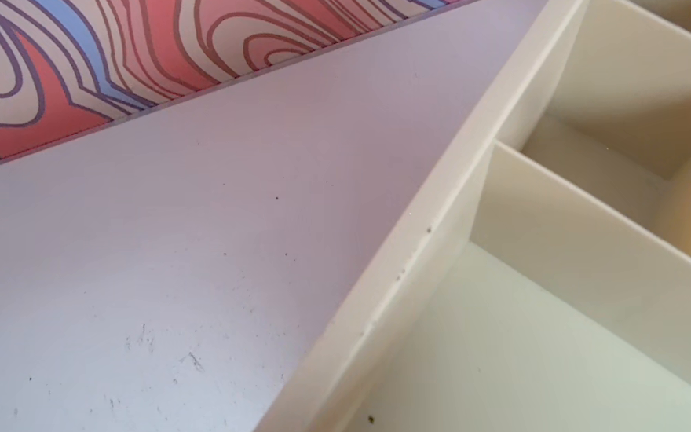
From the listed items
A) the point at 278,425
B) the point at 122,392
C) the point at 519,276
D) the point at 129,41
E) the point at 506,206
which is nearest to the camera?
the point at 278,425

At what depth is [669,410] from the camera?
0.14 metres

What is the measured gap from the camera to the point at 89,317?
405 millimetres

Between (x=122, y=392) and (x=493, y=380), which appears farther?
(x=122, y=392)

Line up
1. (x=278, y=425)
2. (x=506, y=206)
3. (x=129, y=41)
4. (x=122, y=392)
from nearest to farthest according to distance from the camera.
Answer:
(x=278, y=425)
(x=506, y=206)
(x=122, y=392)
(x=129, y=41)

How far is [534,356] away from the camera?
0.15 m

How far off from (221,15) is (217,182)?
0.13 m

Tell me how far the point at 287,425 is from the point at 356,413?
57 millimetres

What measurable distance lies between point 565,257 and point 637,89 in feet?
0.18

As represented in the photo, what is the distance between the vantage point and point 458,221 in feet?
0.42

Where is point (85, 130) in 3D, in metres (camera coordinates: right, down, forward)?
(-0.226, -0.072, 0.483)

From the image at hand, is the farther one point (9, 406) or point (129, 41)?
point (129, 41)

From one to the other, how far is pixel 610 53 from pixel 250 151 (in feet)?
1.12

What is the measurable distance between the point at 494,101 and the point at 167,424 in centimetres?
33.5

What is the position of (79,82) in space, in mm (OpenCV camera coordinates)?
(-215, -103, 447)

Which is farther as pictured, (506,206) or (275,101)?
(275,101)

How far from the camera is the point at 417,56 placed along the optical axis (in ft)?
1.57

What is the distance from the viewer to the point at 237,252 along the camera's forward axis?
0.41m

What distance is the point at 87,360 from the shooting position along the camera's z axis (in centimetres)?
39.3

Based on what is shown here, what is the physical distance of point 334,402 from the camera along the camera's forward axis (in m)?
0.10

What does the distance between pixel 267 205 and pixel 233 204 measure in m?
0.03

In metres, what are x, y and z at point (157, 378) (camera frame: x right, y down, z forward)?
(-0.129, 0.105, 0.384)

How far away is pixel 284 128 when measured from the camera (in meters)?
0.46
